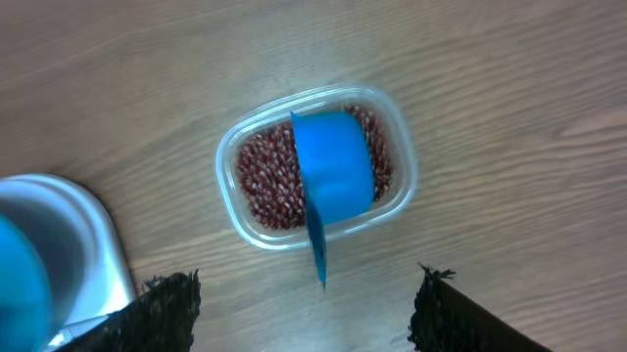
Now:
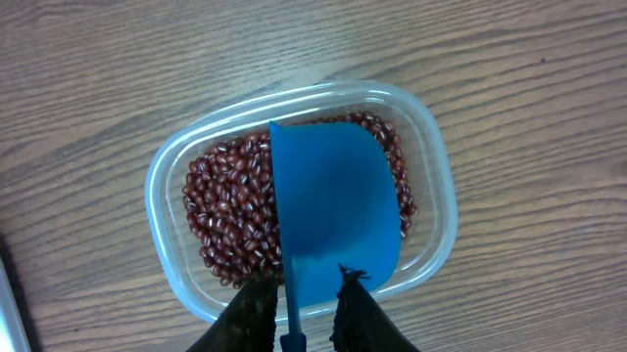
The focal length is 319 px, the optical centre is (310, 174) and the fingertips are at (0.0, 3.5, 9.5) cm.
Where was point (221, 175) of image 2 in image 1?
[259, 153]
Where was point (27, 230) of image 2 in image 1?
[126, 205]
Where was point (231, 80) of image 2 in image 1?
[259, 89]
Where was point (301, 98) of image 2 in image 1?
[309, 97]
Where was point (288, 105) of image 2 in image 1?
[300, 103]
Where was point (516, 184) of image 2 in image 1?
[475, 151]
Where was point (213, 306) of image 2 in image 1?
[260, 240]
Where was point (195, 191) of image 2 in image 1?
[243, 165]
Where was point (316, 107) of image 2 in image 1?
[321, 103]
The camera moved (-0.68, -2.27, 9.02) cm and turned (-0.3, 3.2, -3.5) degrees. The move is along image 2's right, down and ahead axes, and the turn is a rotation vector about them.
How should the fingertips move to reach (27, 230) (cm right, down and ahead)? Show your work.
Match in image 1: (126, 205)
Lens distortion: small
With the camera's turn undone = (126, 205) rotated by (0.3, -3.2, 3.5) degrees = (100, 192)
Disparity in x = 100 − 27 = 73 px
Pixels from centre = 100 − 310 = -210 px
Depth = (focal length × move right − pixels from centre × move ahead) / disparity = (319 × (-0.68) − (-210) × 9.02) / 73 = (-216.92 − (-1894.2)) / 73 = 1677.28 / 73 = 23.0 cm
Right of the camera ≈ -20.7 cm
Down from the camera ≈ 4.1 cm
From the fingertips = (right, down, depth) − fingertips = (-20.7, 4.1, 23.0) − (0.0, 3.5, 9.5) = (-20.7, 0.6, 13.5) cm
Between the fingers? no
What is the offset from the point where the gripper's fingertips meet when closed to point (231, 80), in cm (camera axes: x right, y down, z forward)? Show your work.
Match in image 1: (259, 89)
Lens distortion: small
With the camera's turn undone = (259, 89) rotated by (0.3, -3.2, 3.5) degrees = (246, 83)
Disparity in x = 246 − 231 = 15 px
Pixels from centre = 246 − 310 = -64 px
Depth = (focal length × move right − pixels from centre × move ahead) / disparity = (319 × (-0.68) − (-64) × 9.02) / 15 = (-216.92 − (-577.28)) / 15 = 360.36 / 15 = 24.0 cm
Right of the camera = (x − centre x) × depth / focal length = (231 − 310) × 24.0 / 319 = -5.9 cm
Down from the camera = (y − centre y) × depth / focal length = (80 − 174) × 24.0 / 319 = -7.1 cm
From the fingertips = (right, down, depth) − fingertips = (-5.9, -7.1, 24.0) − (0.0, 3.5, 9.5) = (-5.9, -10.6, 14.5) cm
Between the fingers? no
